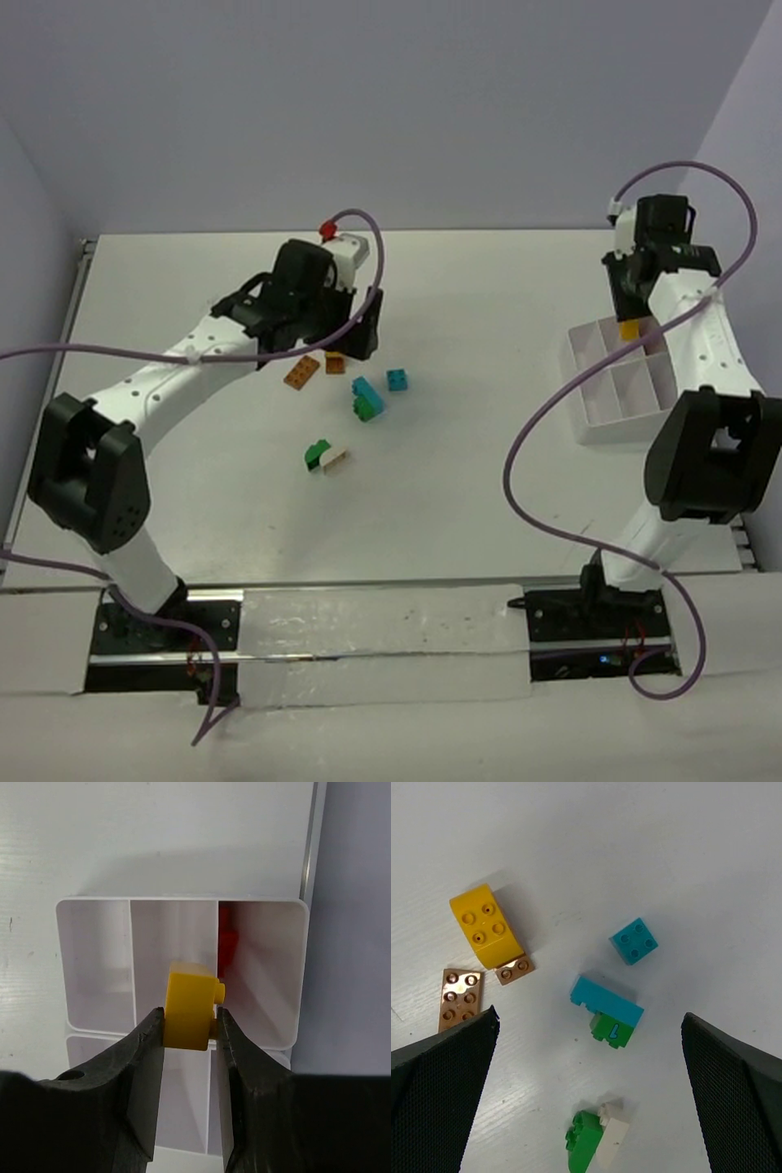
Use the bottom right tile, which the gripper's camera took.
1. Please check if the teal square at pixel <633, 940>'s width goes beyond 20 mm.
Yep
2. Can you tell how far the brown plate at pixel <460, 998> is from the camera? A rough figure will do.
About 278 mm
